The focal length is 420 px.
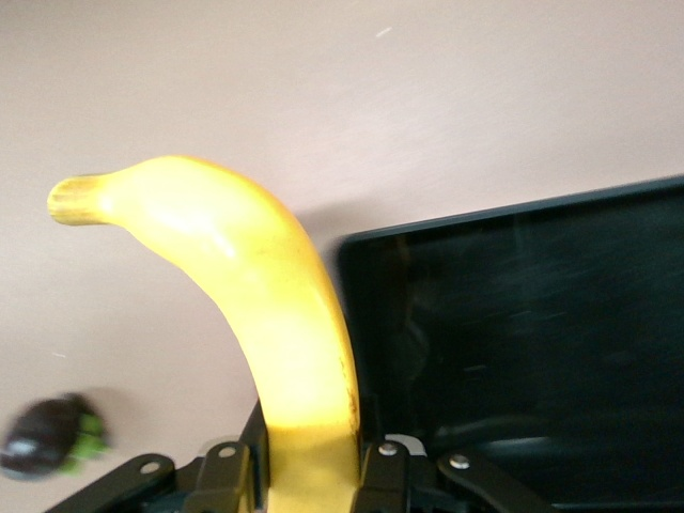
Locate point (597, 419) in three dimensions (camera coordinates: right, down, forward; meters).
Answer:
(0.176, 0.111, 0.286)

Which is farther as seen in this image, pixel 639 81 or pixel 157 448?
pixel 157 448

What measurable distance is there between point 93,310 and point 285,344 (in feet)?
0.984

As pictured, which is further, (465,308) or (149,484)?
(465,308)

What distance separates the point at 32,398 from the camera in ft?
1.230

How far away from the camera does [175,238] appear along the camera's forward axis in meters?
0.118

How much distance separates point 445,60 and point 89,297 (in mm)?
334

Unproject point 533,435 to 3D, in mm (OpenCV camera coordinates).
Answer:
(136, 126, 297)

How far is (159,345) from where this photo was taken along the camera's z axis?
0.342m

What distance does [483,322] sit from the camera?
0.291 metres

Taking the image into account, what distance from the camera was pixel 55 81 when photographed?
0.322m

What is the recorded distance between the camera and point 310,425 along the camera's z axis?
0.411 ft

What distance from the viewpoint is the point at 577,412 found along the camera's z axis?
28.8 cm

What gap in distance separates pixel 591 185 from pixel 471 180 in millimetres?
75

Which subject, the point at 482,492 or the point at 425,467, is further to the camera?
the point at 425,467

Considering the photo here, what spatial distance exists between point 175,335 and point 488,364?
24.5 cm

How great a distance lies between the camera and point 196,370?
1.111 ft

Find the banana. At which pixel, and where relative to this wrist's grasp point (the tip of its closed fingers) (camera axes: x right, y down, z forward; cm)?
(267, 311), offset (-1.2, -4.8, -4.4)
